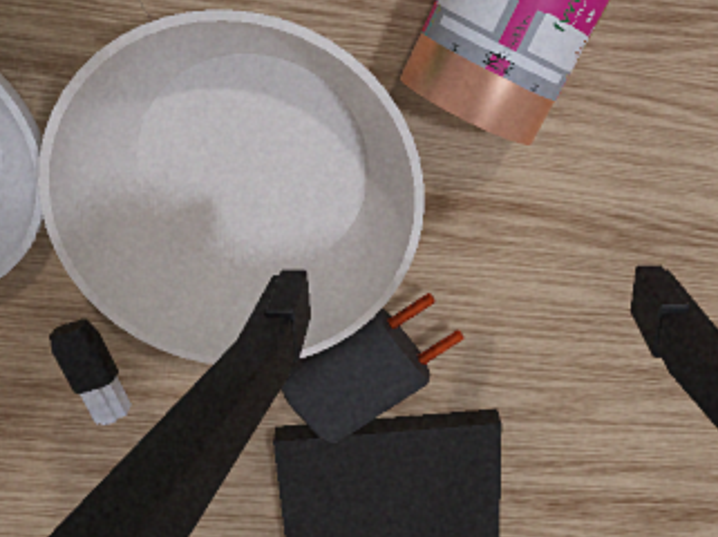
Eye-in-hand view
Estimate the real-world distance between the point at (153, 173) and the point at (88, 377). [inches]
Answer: 3
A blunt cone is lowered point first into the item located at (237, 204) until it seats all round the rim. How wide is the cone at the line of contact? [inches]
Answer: 4
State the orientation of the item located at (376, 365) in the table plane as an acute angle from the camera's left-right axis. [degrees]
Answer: 37
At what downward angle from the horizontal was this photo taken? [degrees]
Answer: 65
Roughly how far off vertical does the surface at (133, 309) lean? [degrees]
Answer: 8
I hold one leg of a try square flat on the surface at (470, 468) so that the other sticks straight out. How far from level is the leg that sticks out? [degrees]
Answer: 90
